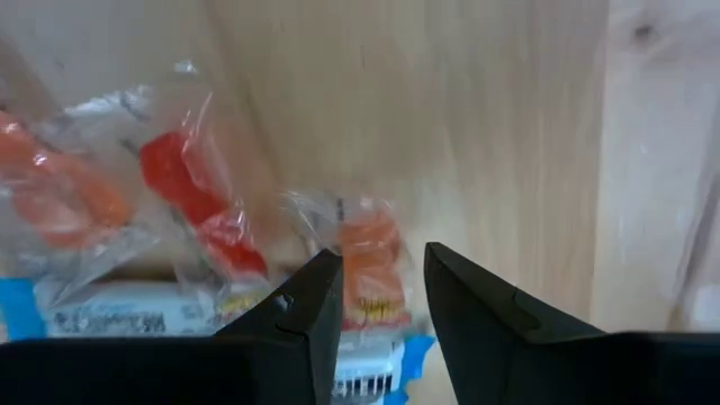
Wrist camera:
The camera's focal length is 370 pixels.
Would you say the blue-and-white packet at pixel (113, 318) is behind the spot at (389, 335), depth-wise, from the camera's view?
No.

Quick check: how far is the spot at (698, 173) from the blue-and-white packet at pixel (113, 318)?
7.4 in.

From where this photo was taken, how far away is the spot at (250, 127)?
3.8 in.

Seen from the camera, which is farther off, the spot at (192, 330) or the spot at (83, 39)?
The spot at (192, 330).

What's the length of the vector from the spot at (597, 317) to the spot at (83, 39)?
7.5 in.

